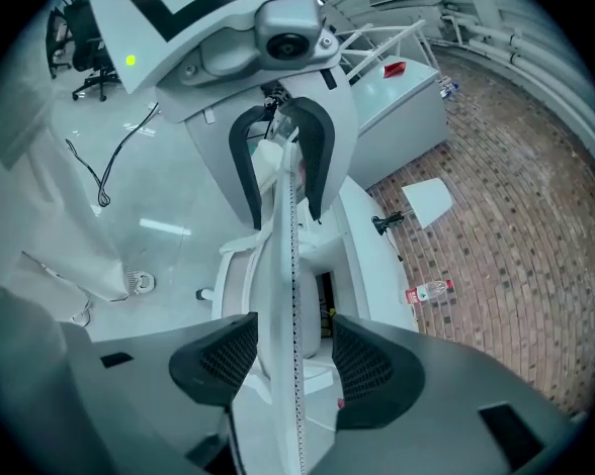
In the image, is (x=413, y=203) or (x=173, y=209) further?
(x=173, y=209)

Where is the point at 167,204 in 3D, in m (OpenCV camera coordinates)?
(-0.794, -0.207, 0.747)

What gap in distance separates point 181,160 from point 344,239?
4.118ft

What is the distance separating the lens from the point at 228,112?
0.064m

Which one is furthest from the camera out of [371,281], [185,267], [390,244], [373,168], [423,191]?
[373,168]

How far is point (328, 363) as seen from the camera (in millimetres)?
495

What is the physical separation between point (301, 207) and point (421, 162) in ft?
3.484

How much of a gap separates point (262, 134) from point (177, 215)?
1.404m

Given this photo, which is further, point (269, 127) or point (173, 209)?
point (269, 127)

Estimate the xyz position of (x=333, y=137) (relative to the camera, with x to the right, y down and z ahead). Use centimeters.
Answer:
(2.3, -6.2, 8.4)

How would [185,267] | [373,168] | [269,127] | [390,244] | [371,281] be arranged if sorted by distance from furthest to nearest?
[269,127]
[373,168]
[390,244]
[185,267]
[371,281]

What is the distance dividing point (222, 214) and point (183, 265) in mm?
433

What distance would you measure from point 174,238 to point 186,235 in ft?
0.236

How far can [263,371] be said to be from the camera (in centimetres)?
29.0

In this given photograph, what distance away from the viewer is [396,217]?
26.33 inches

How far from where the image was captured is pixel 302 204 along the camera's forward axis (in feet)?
2.899

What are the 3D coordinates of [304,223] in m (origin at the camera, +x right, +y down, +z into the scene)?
(0.037, -0.075, 0.832)

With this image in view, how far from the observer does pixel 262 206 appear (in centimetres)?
129.1

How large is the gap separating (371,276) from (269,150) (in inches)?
42.26

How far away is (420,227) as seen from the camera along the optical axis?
3.012ft

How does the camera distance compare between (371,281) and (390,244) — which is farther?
(390,244)

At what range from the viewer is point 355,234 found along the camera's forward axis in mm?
533

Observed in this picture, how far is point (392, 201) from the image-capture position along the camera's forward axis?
3.685 ft
